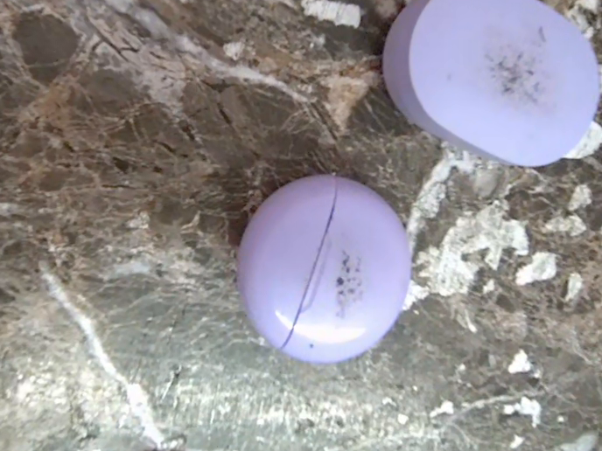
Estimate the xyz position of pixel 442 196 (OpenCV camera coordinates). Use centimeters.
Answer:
(4.4, -0.9, 18.8)

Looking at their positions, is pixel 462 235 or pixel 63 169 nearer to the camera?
pixel 63 169

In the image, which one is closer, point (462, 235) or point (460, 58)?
point (460, 58)

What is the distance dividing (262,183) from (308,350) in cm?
4.6

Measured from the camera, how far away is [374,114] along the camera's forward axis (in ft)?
0.580

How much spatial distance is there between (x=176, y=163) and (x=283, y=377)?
0.070 m

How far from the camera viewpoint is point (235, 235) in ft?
0.567

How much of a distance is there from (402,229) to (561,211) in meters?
0.066

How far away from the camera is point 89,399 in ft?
0.562

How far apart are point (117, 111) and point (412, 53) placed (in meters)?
0.080

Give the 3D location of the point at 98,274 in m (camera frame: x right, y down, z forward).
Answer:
(-0.058, 0.012, 0.165)

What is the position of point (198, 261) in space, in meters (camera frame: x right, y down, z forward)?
(-0.031, 0.009, 0.172)

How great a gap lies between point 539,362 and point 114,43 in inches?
6.58

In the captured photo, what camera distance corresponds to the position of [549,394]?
212 mm

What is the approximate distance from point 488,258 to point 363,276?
0.055 meters

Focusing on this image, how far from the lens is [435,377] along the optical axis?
0.199 meters

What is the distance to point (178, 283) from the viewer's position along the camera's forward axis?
0.171 m

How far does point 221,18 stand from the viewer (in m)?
0.160

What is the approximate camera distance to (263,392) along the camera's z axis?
185 mm

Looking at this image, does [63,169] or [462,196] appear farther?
[462,196]

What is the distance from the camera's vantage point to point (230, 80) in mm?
164
